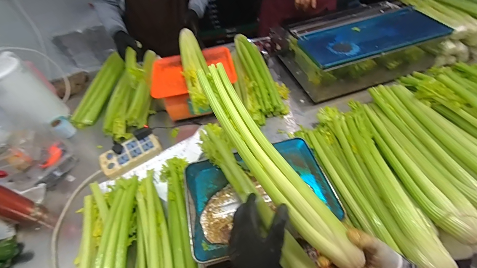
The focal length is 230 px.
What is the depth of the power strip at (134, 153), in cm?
73.8
